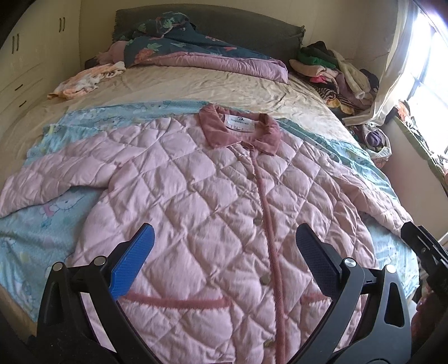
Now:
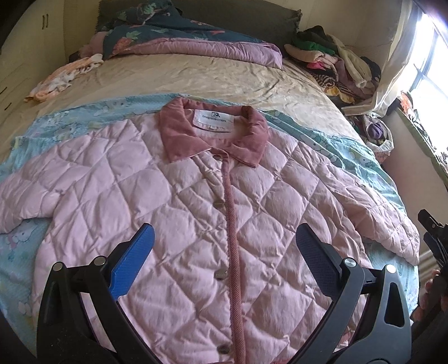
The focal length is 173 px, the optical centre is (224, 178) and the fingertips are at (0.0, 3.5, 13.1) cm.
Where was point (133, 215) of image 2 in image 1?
[188, 182]
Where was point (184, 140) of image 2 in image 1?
[221, 135]
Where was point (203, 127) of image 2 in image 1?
[231, 127]
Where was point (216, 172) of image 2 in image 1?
[247, 157]
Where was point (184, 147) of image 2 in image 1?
[222, 139]
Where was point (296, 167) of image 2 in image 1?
[302, 157]
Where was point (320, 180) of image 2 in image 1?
[321, 167]
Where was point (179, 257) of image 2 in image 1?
[228, 207]
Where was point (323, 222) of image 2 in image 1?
[325, 195]
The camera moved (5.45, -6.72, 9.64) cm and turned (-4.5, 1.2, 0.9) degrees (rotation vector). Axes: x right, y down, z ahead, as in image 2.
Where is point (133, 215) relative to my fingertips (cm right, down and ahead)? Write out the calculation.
Match in image 1: (188, 182)
Lens distortion: too large to triangulate
Estimated depth: about 20.6 cm
Right of the camera: about -12.2 cm
Down from the camera: about 5.0 cm
From the fingertips = (right, down, depth) - fingertips = (-12.2, 5.0, 20.6) - (0.0, 3.5, 13.1) = (-12.2, 1.5, 7.5) cm
Between the fingers? no
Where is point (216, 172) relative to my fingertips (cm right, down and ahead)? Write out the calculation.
Match in image 1: (247, 157)
Lens distortion: small
Without the rotation = (247, 157) rotated by (4.5, -1.2, -0.9) degrees = (243, 143)
Parallax in y = 143 - 172 = -29 px
Pixels from centre = 143 - 178 = -35 px
Depth = (focal length * move down - pixels from centre * move ahead) / parallax = (173 * (-6.72) - (-35) * 9.64) / (-29) = (-1162.56 - (-337.4)) / (-29) = -825.16 / (-29) = 28.5 cm
Right of the camera = (x - centre x) * depth / focal length = (216 - 224) * 28.5 / 173 = -1.3 cm
Down from the camera = (y - centre y) * depth / focal length = (172 - 178) * 28.5 / 173 = -1.0 cm
From the fingertips = (right, down, depth) - fingertips = (-1.3, -1.0, 28.5) - (0.0, 3.5, 13.1) = (-1.3, -4.5, 15.4) cm
Between the fingers? no
